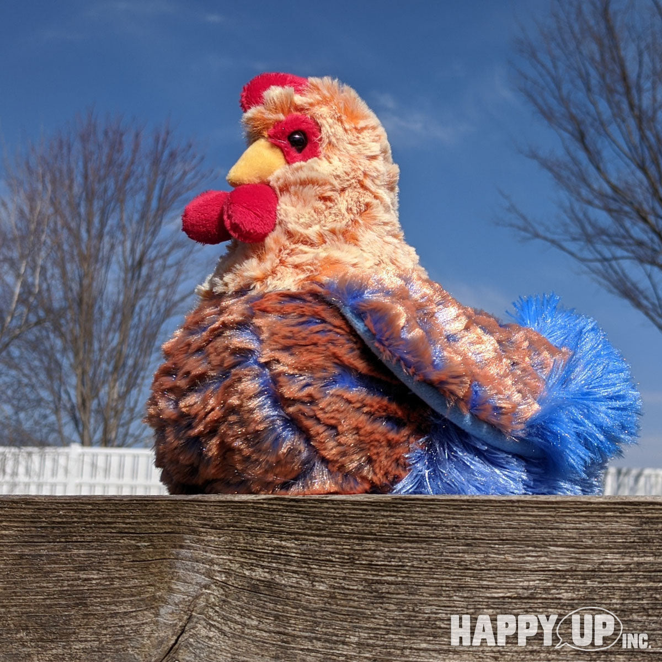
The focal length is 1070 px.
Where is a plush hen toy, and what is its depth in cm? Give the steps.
Position in the image: (362, 338)
Edge pixels: (183, 219), (597, 490)
Size in the image = √((597 − 183)² + (490 − 219)²) = 495 px
Actual size ≈ 27.0 cm
Depth = focal length × actual size / size in the image = 1070 × 27.0 / 495 = 58.4 cm
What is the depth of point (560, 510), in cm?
40.3
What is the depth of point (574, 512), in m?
0.402
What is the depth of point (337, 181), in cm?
62.7
